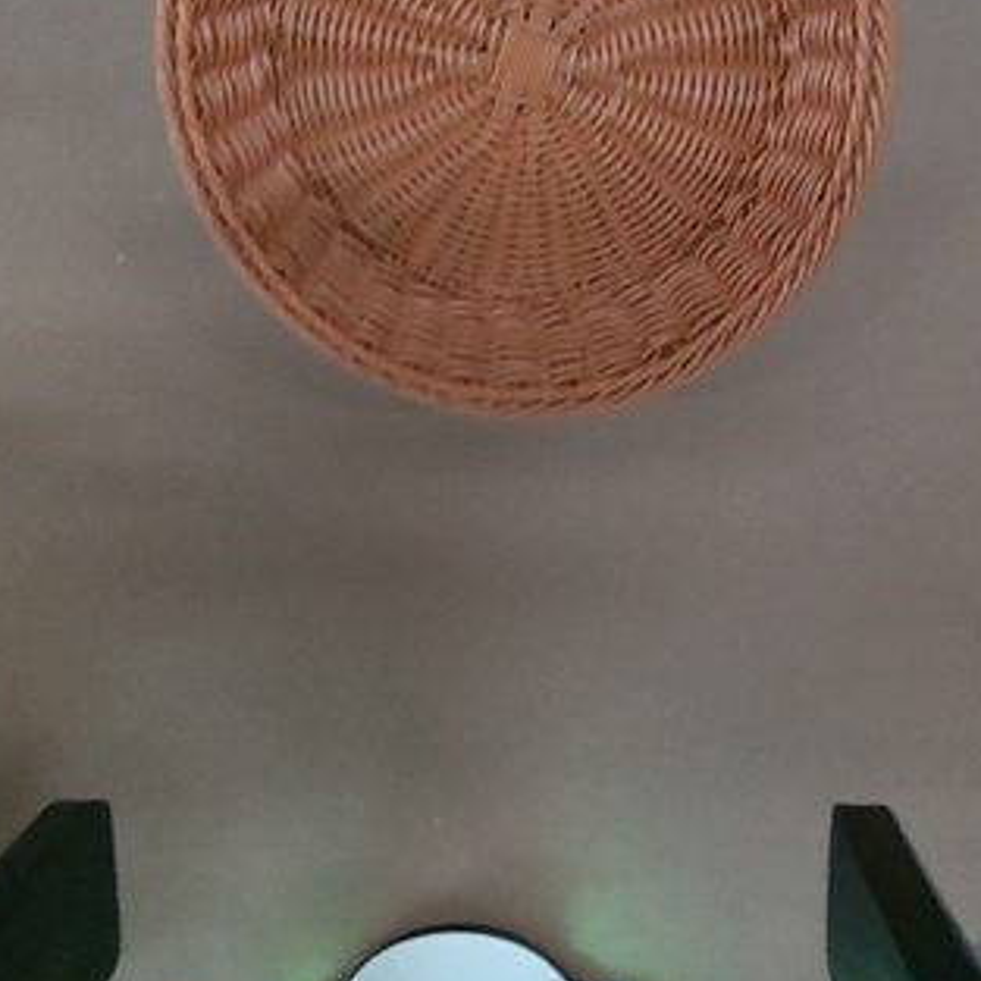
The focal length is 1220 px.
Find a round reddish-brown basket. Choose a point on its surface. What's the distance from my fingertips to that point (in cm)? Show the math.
Where the fingertips would meet: at (482, 822), depth ≈ 16.3 cm
Round reddish-brown basket: at (534, 26), depth ≈ 51.6 cm
Forward = object depth - fingertip depth = 51.6 - 16.3 = 35.3 cm
Right of the fingertips ≈ -0.4 cm
Down from the fingertips ≈ -22.5 cm
Total distance = √(forward² + right² + down²) = √(35.3² + (-0.4)² + (-22.5)²) = 41.9 cm
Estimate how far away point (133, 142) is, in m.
0.545
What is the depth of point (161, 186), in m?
0.553
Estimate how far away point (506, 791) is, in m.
0.688
